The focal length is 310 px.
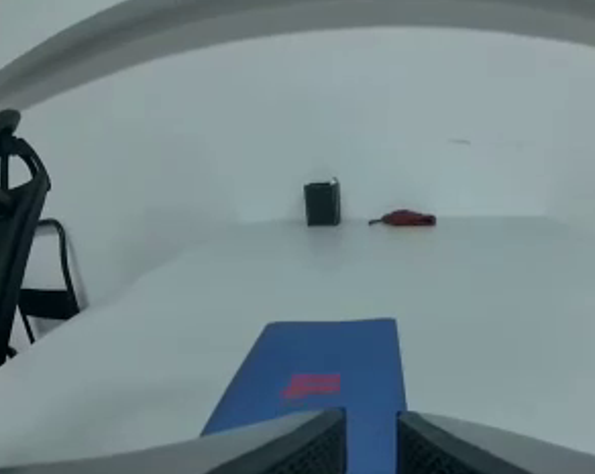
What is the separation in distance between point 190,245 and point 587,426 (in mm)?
944

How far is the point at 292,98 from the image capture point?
0.747 meters

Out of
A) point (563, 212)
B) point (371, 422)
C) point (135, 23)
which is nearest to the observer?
point (371, 422)

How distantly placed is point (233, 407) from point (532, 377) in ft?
0.741

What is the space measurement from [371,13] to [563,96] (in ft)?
1.716

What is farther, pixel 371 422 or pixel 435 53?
pixel 435 53

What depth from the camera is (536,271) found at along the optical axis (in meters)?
0.348

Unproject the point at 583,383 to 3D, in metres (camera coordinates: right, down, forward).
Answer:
(0.209, 0.109, 0.150)

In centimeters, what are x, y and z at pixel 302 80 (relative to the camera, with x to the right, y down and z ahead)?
(0.1, -38.4, 73.0)

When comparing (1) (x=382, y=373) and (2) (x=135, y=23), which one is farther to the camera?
(2) (x=135, y=23)

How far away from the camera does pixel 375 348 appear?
0.244m

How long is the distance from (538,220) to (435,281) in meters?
0.501

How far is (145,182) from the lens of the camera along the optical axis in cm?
90.0

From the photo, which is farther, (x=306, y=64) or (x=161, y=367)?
(x=306, y=64)

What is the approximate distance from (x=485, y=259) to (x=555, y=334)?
22.1 cm

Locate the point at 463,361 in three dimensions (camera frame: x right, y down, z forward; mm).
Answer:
(131, 101, 210)

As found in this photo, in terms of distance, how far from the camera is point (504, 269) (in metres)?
0.372

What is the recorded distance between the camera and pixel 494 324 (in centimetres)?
25.1

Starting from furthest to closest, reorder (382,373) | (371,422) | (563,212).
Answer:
(563,212) → (382,373) → (371,422)

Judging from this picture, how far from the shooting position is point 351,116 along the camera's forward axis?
72.4cm

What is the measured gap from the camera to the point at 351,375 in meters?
0.215

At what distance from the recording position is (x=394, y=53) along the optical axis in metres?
0.660

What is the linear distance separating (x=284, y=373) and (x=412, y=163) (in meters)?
0.636
